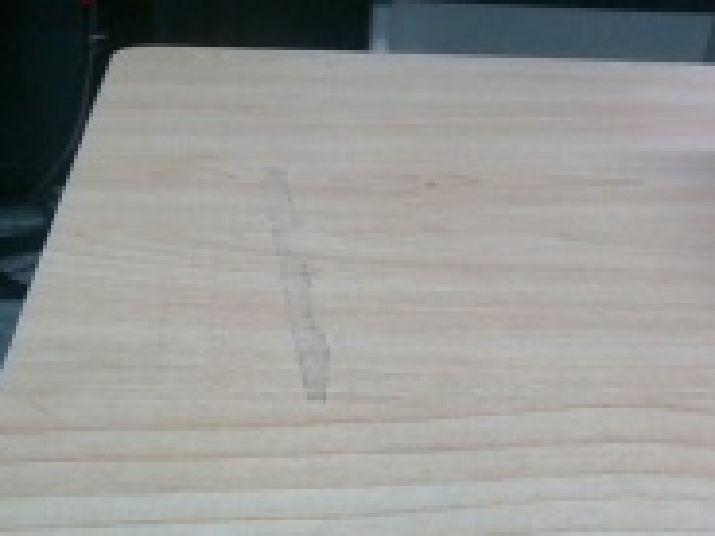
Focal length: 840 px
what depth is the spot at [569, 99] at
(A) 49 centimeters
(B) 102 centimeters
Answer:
(A)
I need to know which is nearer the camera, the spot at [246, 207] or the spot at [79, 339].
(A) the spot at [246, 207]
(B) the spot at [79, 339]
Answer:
(B)
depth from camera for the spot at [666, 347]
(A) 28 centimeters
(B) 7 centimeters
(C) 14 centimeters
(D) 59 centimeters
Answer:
(A)
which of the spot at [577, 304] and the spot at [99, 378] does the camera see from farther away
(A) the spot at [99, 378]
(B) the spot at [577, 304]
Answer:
(B)
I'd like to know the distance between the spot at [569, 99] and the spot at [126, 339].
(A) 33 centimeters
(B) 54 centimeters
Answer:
(A)
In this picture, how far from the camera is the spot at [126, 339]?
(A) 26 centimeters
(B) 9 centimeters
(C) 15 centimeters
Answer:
(A)
